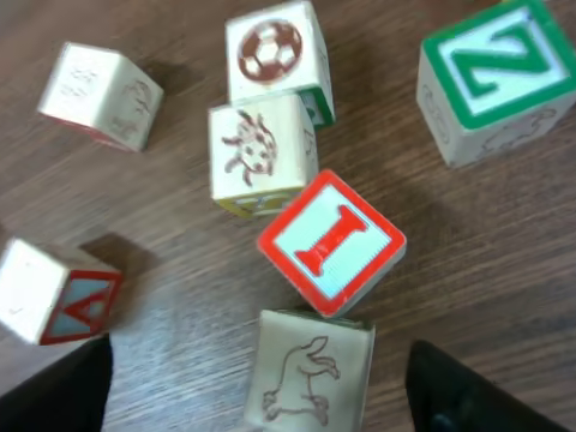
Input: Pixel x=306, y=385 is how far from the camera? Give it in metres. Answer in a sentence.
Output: Measured from the camera, pixel x=306, y=385 is 0.103 meters away.
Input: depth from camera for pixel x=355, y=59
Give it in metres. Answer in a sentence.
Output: The distance between the lens and pixel x=355, y=59 is 0.154 meters.
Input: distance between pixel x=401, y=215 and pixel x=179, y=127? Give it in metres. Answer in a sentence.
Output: The distance of pixel x=401, y=215 from pixel x=179, y=127 is about 0.101 meters.
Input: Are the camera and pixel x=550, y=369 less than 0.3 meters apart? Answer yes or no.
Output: yes
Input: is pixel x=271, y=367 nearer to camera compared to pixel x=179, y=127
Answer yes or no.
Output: yes
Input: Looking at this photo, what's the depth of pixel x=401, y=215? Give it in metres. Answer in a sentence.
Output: From the look of it, pixel x=401, y=215 is 0.137 meters from the camera.
